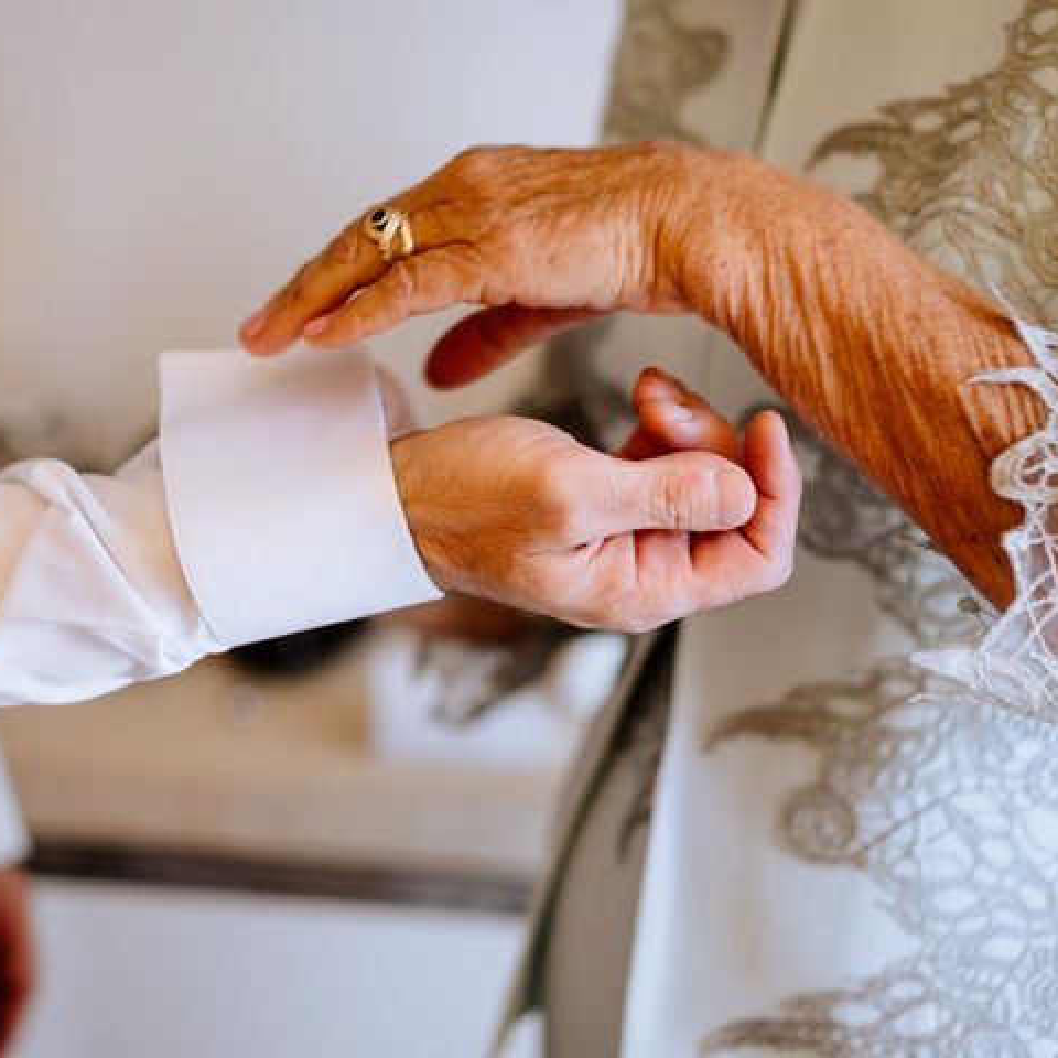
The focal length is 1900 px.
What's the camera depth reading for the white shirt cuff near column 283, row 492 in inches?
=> The picture puts the white shirt cuff near column 283, row 492 at a depth of 23.2 inches.
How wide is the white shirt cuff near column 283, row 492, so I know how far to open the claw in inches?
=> A gripper closing on the white shirt cuff near column 283, row 492 needs an opening of about 3.5 inches.
